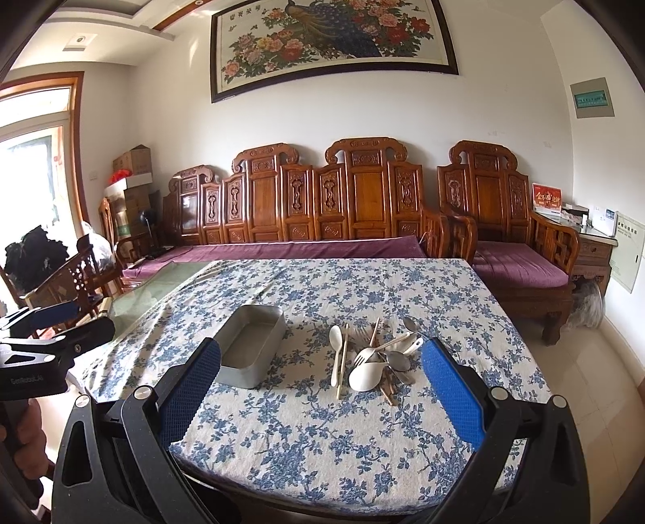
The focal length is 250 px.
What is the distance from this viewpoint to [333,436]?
1.009 feet

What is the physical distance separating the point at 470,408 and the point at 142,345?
692 mm

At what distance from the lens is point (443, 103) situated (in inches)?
46.74

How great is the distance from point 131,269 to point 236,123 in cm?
132.1

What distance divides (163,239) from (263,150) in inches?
46.62

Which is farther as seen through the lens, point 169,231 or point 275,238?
point 169,231

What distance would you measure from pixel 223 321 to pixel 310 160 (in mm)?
1293

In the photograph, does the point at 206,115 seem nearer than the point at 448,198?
No

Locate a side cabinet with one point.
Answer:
(593, 250)

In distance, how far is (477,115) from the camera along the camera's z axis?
114.9 cm

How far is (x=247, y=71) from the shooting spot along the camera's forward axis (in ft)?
4.368

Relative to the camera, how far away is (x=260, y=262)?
39.04 inches

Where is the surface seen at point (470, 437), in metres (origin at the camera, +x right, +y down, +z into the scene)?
(0.051, 0.056, 0.059)

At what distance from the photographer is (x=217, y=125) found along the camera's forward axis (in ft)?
5.135

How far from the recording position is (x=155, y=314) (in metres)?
0.664

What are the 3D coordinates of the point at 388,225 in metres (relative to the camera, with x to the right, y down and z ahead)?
(0.414, -0.287, 1.472)

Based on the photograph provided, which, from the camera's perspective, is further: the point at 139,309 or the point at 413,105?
the point at 413,105

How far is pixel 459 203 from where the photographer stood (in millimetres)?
1337
